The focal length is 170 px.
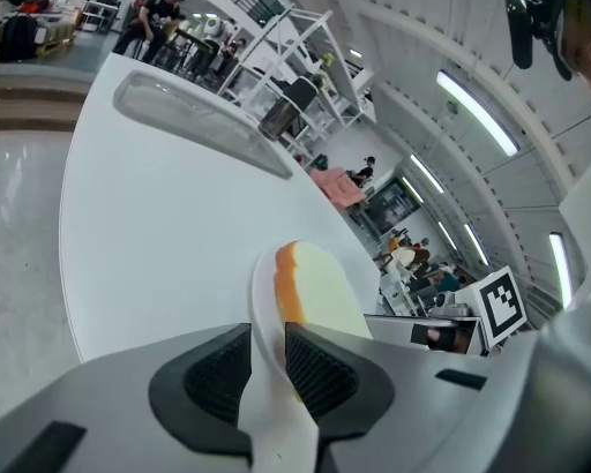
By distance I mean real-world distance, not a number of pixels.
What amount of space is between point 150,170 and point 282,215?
6.77 inches

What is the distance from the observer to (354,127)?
189.48 inches

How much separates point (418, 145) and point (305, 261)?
514.9 centimetres

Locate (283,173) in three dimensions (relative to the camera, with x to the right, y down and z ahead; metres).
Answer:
(-0.024, -0.135, 0.364)

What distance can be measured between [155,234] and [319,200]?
427 millimetres

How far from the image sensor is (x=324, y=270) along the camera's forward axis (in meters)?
0.167

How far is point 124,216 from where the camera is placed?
79 mm

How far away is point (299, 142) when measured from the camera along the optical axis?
3040 mm

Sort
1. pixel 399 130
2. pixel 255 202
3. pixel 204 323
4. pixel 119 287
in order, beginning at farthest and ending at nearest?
pixel 399 130, pixel 255 202, pixel 204 323, pixel 119 287

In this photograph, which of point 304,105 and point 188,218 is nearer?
point 188,218

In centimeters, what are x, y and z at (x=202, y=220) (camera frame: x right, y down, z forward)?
(-7.5, -1.3, 13.0)

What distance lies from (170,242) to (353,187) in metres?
2.636

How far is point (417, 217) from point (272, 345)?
602.8cm

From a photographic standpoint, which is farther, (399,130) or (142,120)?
(399,130)

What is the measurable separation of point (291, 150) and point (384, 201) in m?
3.438

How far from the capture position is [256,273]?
0.134m

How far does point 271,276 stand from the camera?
142 mm

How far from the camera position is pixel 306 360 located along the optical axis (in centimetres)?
7.7

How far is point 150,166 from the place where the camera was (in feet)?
0.384

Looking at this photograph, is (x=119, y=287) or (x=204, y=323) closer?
(x=119, y=287)

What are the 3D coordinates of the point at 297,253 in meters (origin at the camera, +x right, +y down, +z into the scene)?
(0.002, 0.014, 0.148)

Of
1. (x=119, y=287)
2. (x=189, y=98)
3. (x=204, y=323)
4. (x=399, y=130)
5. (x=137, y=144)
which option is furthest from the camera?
(x=399, y=130)

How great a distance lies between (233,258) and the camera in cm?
13.2
